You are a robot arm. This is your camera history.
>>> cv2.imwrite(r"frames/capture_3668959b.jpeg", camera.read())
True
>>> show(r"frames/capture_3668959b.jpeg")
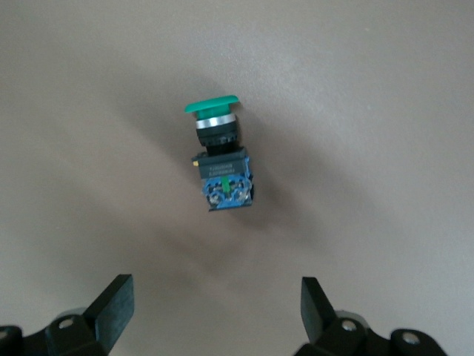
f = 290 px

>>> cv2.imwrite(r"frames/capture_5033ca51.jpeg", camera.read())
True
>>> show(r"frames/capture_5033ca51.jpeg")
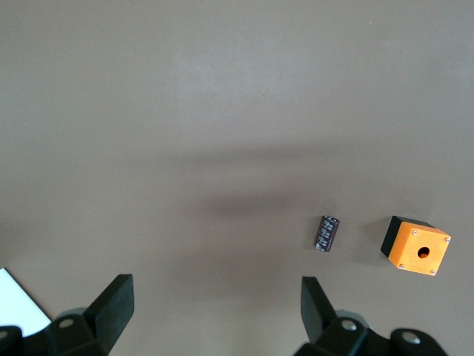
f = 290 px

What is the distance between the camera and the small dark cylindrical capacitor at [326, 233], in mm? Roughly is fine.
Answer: 522
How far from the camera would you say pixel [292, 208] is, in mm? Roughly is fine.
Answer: 538
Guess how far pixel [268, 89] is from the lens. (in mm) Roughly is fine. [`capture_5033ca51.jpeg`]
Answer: 488
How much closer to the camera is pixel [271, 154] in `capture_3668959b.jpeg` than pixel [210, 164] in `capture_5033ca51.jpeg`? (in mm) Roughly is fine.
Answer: 298
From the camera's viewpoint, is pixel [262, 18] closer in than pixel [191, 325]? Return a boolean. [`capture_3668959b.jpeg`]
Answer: true
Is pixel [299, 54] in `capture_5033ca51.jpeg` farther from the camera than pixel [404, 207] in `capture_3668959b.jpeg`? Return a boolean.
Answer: true
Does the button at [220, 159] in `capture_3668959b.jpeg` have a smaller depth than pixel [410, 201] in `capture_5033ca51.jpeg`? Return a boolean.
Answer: true
